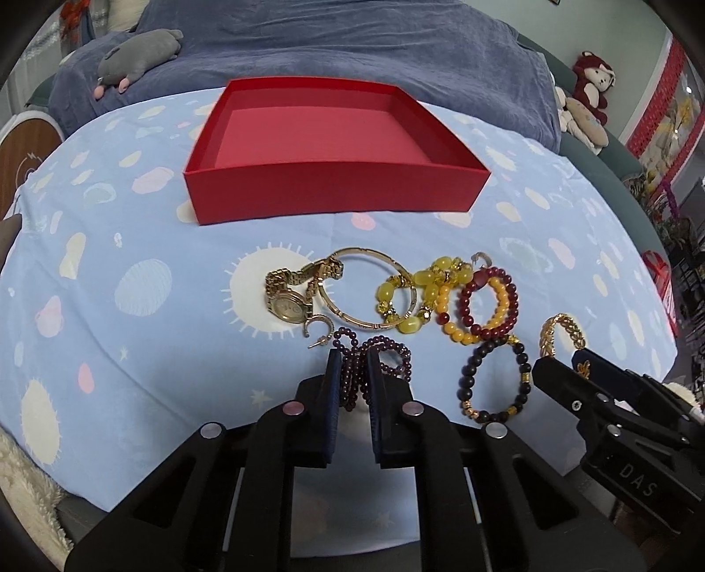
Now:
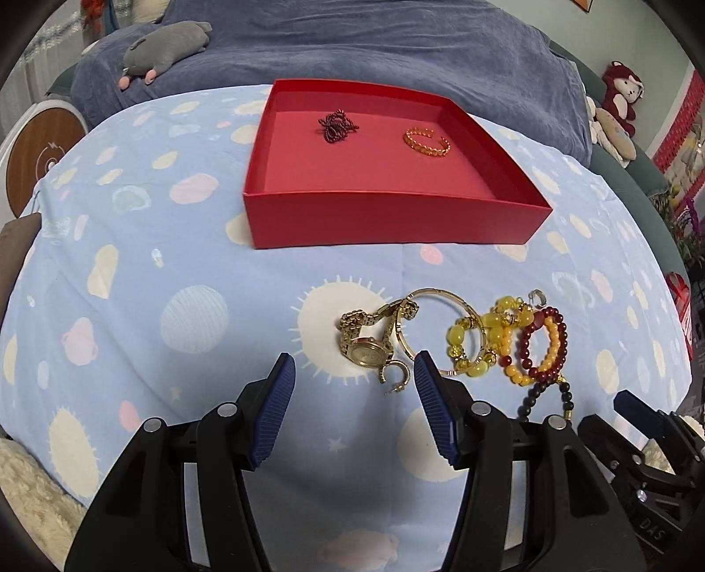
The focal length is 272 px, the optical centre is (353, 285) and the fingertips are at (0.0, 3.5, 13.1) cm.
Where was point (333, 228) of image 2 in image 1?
[269, 201]
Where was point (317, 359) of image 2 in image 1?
[244, 316]
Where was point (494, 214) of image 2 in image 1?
[428, 178]
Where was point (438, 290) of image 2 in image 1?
[364, 249]
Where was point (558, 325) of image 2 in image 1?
[506, 286]
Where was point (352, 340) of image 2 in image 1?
[275, 294]
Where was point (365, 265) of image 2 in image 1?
[296, 232]
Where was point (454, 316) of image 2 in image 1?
[384, 275]
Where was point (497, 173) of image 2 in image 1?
[437, 145]
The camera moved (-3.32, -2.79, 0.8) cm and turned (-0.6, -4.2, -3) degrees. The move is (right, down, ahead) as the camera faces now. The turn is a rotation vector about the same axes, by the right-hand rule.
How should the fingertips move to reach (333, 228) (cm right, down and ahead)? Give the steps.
In image 1: (269, 201)
Lens distortion: too large to triangulate
Estimated depth: about 17.2 cm
Right of the camera = (x - centre x) * depth / focal length = (333 - 353) * 17.2 / 272 = -1.3 cm
Down from the camera = (y - centre y) * depth / focal length = (228 - 285) * 17.2 / 272 = -3.6 cm
From the fingertips = (right, down, depth) - fingertips = (-1.3, -3.6, 17.2) - (0.0, 3.5, 13.1) = (-1.3, -7.1, 4.1) cm
Between the fingers? no
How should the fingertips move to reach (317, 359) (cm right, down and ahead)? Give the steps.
In image 1: (244, 316)
Lens distortion: too large to triangulate
Estimated depth: about 14.6 cm
Right of the camera = (x - centre x) * depth / focal length = (317 - 353) * 14.6 / 272 = -1.9 cm
Down from the camera = (y - centre y) * depth / focal length = (359 - 285) * 14.6 / 272 = 4.0 cm
From the fingertips = (right, down, depth) - fingertips = (-1.9, 4.0, 14.6) - (0.0, 3.5, 13.1) = (-1.9, 0.5, 1.5) cm
Between the fingers? maybe
